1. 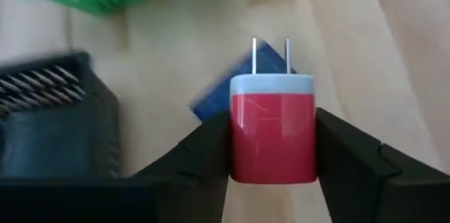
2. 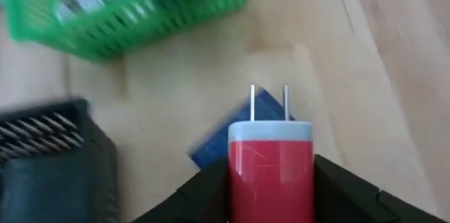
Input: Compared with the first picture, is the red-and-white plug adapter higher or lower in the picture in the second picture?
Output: lower
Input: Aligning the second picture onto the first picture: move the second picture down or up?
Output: up
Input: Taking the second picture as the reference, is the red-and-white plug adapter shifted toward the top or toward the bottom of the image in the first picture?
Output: toward the top
